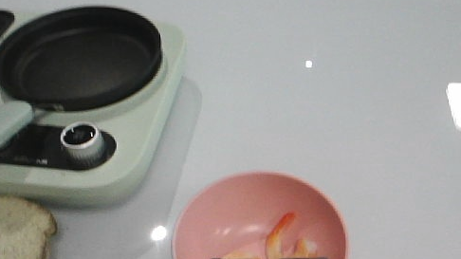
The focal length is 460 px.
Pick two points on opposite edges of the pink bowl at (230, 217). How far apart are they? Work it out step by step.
Real span ~ 12.8 cm
Opposite edges: (173, 241), (339, 215)
Apparent span = sqrt((339 - 173)**2 + (241 - 215)**2) = 168 px
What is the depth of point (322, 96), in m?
0.534
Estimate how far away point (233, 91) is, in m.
0.538
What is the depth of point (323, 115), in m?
0.512
